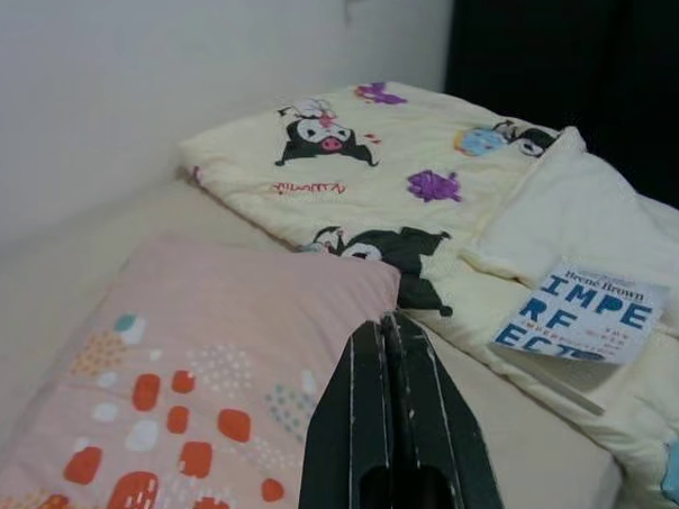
The picture puts the book near [584, 312] at a depth of 642 millimetres.
The camera is separated from point [353, 264] by 664 millimetres.
The camera's distance to point [610, 173] comes out to 863 millimetres.
Seen from the camera, point [286, 121] lies further off than point [233, 196] by about 137 millimetres.
The camera's distance to point [415, 239] comes out to 776 millimetres.
